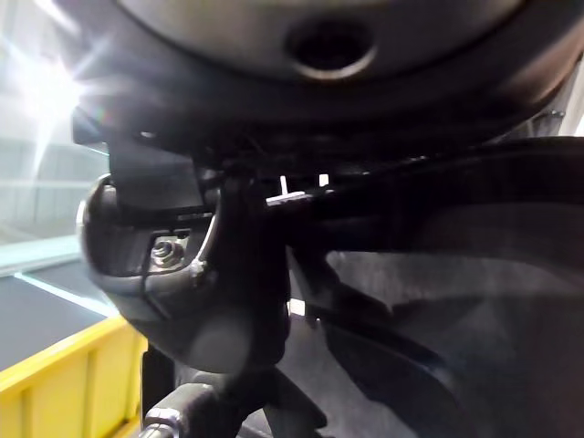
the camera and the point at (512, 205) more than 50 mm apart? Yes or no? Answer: Yes
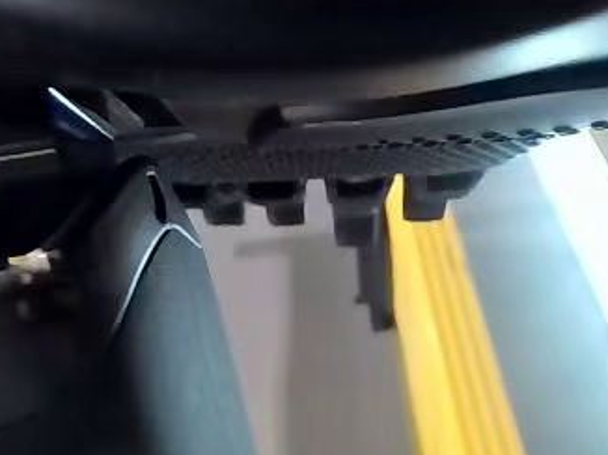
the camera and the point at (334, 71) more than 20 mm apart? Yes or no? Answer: Yes
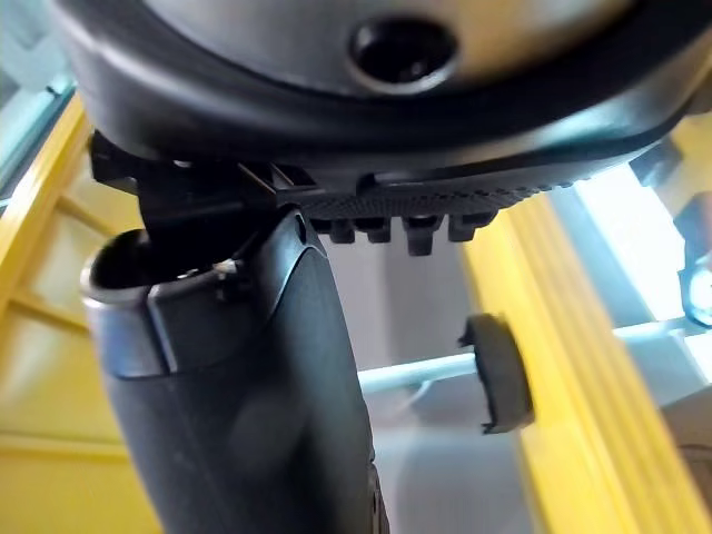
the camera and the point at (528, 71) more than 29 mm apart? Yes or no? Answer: Yes
